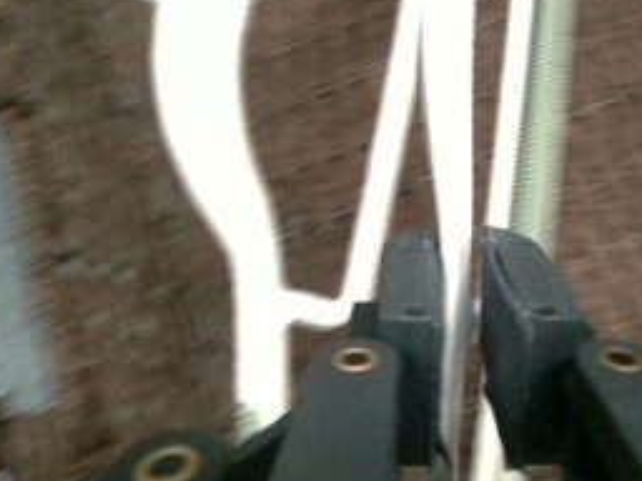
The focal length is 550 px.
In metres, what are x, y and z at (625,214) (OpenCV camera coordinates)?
(0.109, -0.010, 0.182)

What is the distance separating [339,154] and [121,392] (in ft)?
0.36

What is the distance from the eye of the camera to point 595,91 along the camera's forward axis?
0.638 ft

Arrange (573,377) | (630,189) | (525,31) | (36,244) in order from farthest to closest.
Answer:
(525,31)
(630,189)
(36,244)
(573,377)

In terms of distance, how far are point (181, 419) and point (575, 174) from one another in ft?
0.53

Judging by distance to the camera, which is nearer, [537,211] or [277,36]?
[537,211]

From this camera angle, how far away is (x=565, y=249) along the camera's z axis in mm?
184

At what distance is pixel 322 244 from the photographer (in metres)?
0.20

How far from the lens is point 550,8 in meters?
0.21

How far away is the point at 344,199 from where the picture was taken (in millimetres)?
206

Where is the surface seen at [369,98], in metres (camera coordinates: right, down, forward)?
(0.020, -0.056, 0.213)

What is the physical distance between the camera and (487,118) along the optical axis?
0.661 ft

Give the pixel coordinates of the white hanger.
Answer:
(196, 131)

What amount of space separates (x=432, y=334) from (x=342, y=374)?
15mm

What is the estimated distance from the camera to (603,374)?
64 mm

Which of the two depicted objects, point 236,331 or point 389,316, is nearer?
point 389,316

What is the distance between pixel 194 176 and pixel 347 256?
0.225 feet

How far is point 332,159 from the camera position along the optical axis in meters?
0.21
